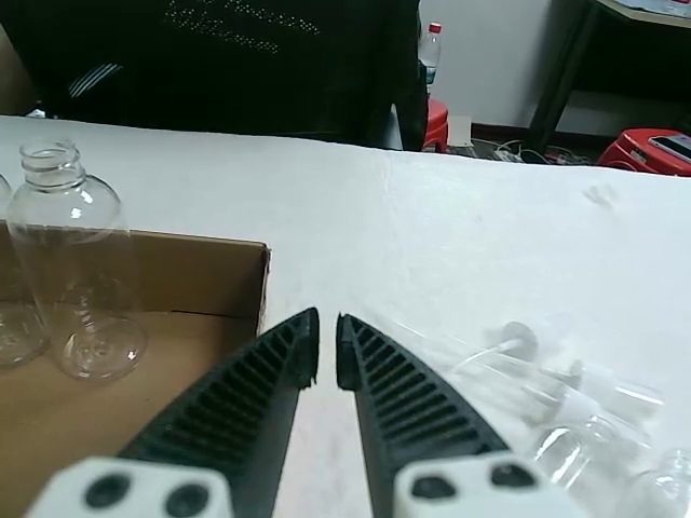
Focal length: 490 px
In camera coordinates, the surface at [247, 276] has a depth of 28.5 cm.
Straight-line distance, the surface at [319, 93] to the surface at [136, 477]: 52.4 cm.
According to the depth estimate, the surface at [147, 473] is 7.4 cm from the camera.
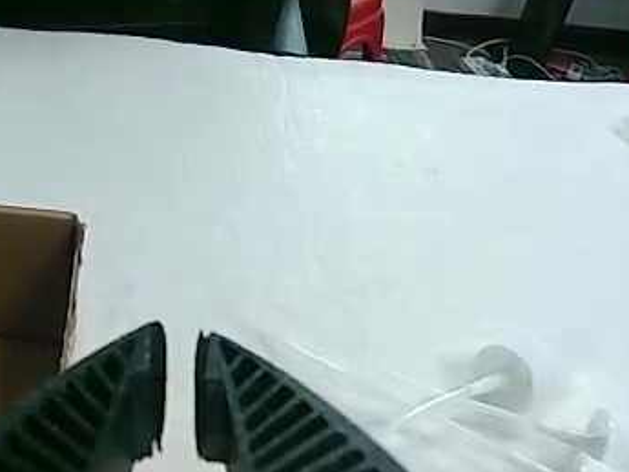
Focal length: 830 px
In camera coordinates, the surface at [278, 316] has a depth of 33.4 cm.
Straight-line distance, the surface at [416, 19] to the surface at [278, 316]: 157.2 cm.
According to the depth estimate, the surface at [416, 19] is 180.8 cm from the camera.
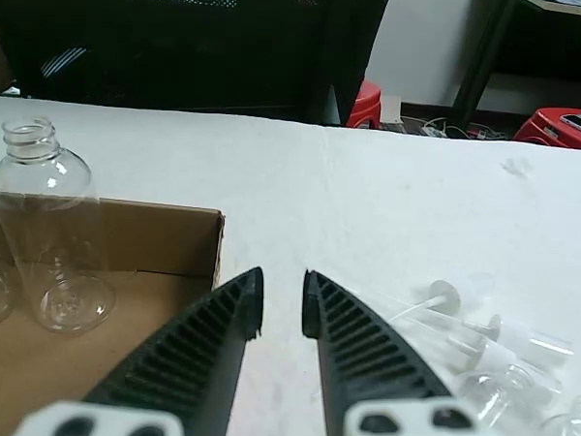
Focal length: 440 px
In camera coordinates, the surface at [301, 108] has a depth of 60.0 cm.
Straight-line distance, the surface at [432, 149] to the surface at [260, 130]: 18.8 cm.
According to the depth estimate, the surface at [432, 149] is 48.1 cm from the camera.
